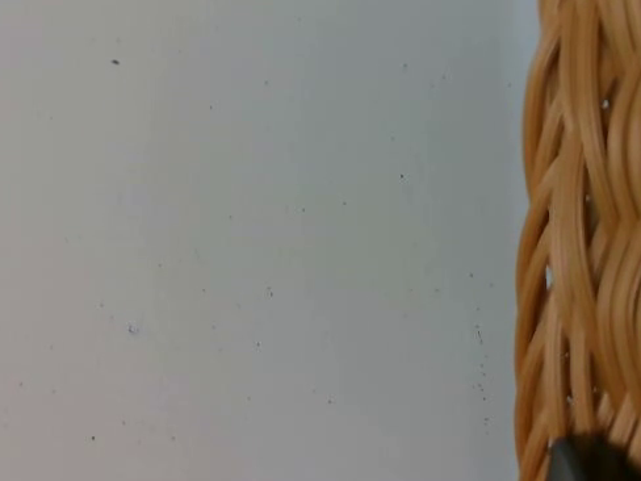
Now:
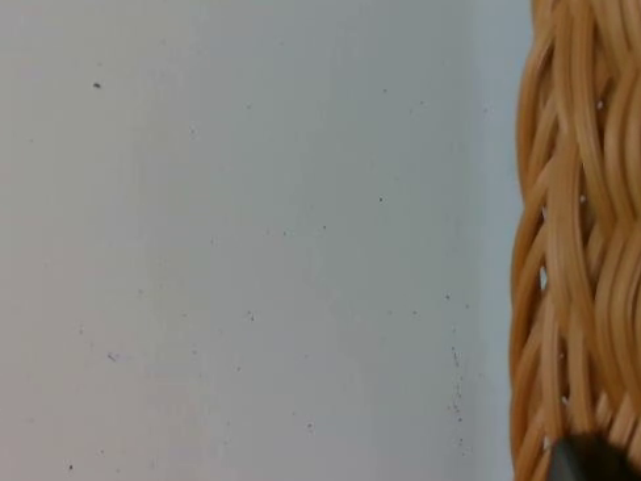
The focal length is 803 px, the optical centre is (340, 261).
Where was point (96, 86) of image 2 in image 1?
[111, 64]
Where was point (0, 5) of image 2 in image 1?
out of view
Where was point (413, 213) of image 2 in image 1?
[434, 190]
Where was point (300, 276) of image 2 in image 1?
[318, 253]
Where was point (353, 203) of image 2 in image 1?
[372, 179]
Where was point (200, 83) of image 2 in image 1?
[215, 60]
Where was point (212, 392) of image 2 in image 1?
[230, 368]
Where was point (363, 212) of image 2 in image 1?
[382, 189]
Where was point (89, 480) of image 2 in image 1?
[109, 454]
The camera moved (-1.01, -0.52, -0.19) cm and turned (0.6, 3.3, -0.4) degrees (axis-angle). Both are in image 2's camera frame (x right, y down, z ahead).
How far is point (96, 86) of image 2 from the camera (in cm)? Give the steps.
Match in image 1: (111, 64)
Lens distortion: small
Corrected for the turn = (111, 64) rotated by (-0.6, -3.3, 0.4) degrees = (62, 68)
Shift in x = 62 - 96 = -34 px
Pixels from centre = 62 - 340 = -278 px
Depth = (focal length * move right - pixels from centre * move ahead) / shift = (803 * (-1.01) - (-278) * (-0.19)) / (-34) = (-811.03 - 52.82) / (-34) = -863.85 / (-34) = 25.4 cm
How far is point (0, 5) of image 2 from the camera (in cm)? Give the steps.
Match in image 1: out of view, so can't triangulate
Depth by eye: about 24.1 cm
